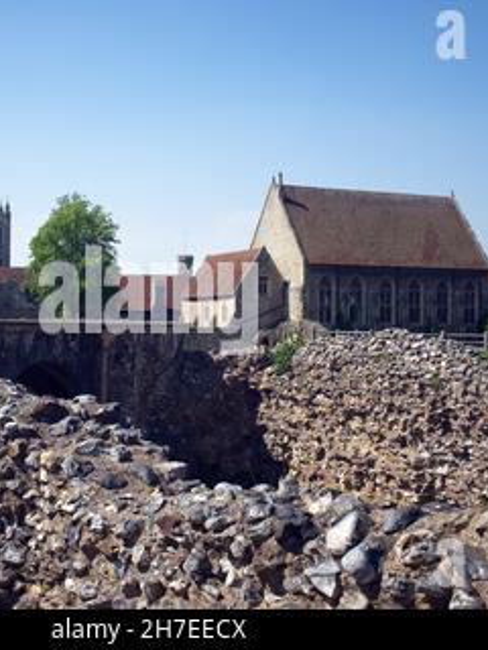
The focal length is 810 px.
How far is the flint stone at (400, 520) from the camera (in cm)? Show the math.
Edge pixels: (379, 526), (421, 511)
Physical span ≈ 43.6 cm
Span in pixels = √((421 - 379)² + (526 - 511)²) = 45 px
Distance from the camera = focal length × physical span / span in pixels = 810 × 43.6 / 45 = 784.8 cm
